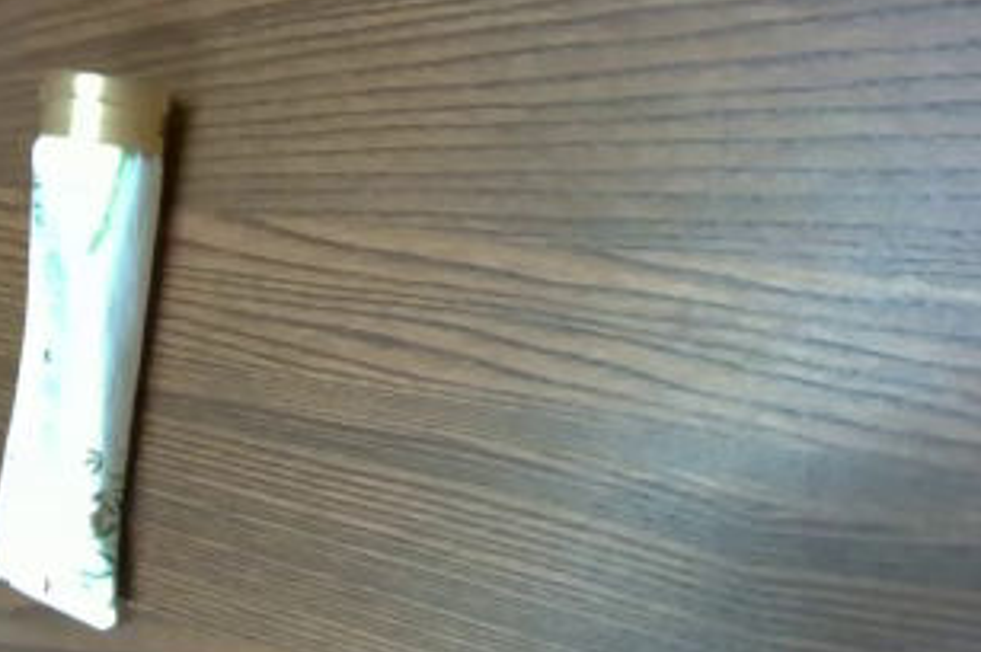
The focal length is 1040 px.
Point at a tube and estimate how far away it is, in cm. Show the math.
Location: (59, 509)
Edges: (49, 603), (102, 79)
Span in pixels = √((102 − 49)² + (603 − 79)²) = 527 px
True span ≈ 20.9 cm
Distance = focal length × true span ÷ span in pixels = 1040 × 20.9 ÷ 527 = 41.2 cm
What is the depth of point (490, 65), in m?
0.36
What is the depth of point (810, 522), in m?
0.31
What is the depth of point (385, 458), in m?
0.38
